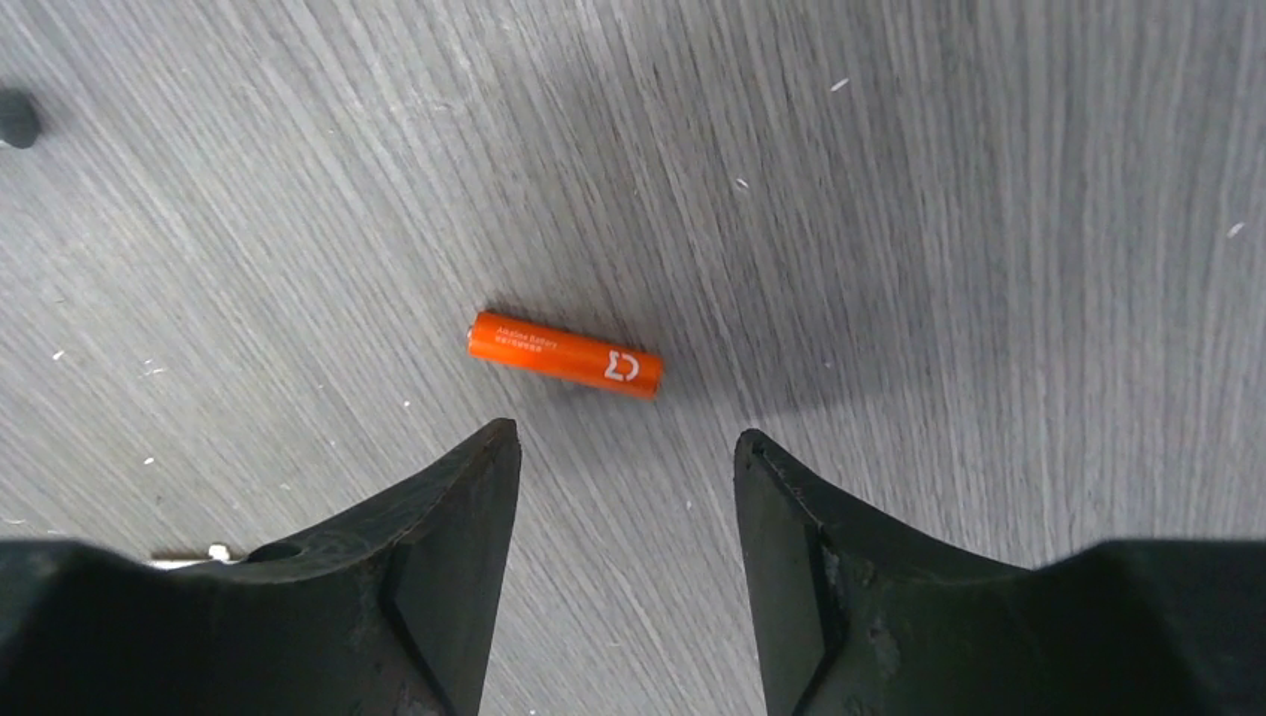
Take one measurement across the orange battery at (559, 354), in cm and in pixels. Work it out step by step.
True size ≈ 4.3 cm
Edge pixels: (468, 331), (659, 380)
Size in the image = √((659 − 468)² + (380 − 331)²) = 197 px
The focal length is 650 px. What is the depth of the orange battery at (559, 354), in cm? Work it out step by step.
Depth = focal length × true size / size in the image = 650 × 4.3 / 197 = 14.2 cm
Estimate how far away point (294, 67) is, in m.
0.121
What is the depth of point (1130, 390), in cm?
15.1
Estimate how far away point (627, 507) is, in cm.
17.6
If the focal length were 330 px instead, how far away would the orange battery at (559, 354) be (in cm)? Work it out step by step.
Depth = focal length × true size / size in the image = 330 × 4.3 / 197 = 7.2 cm
